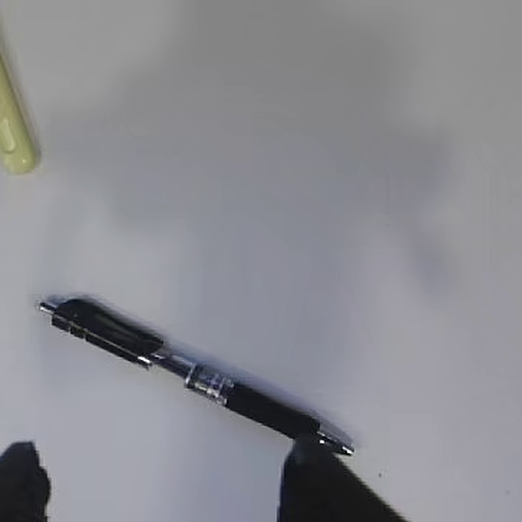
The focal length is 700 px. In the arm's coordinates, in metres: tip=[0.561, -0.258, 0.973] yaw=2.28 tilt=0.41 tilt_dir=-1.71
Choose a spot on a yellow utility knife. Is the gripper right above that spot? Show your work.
Yellow utility knife: at (15, 142)
Where the gripper would land: (267, 322)
Offset right in the image ≈ -0.113 m
Offset up in the image ≈ 0.077 m
Image right, in the arm's axes = (cos(yaw), sin(yaw)) = (cos(2.28), sin(2.28)) = (-0.651, 0.759)
Image up, in the arm's axes = (-sin(yaw), cos(yaw)) = (-0.759, -0.651)
Move = offset right · image right + offset up · image up = -0.113 · (-0.651, 0.759) + 0.077 · (-0.759, -0.651) = (0.015, -0.136) m
Goal = tip + move = (0.561, -0.258) + (0.015, -0.136) = (0.576, -0.394) m
Distance to move = √(0.015² + (-0.136)²) = 0.137 m
Lined up (within 0.02 m)? 0.137 ≥ 0.02, so no
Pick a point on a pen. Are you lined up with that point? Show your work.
Pen: at (79, 317)
Where the gripper would land: (267, 322)
Offset right in the image ≈ -0.082 m
Offset up in the image ≈ 0.000 m
Image right, in the arm's axes = (cos(yaw), sin(yaw)) = (cos(2.28), sin(2.28)) = (-0.651, 0.759)
Image up, in the arm's axes = (-sin(yaw), cos(yaw)) = (-0.759, -0.651)
Move = offset right · image right + offset up · image up = -0.082 · (-0.651, 0.759) + 0.000 · (-0.759, -0.651) = (0.053, -0.062) m
Goal = tip + move = (0.561, -0.258) + (0.053, -0.062) = (0.614, -0.320) m
Distance to move = √(0.053² + (-0.062)²) = 0.082 m
Lined up (within 0.02 m)? 0.082 ≥ 0.02, so no
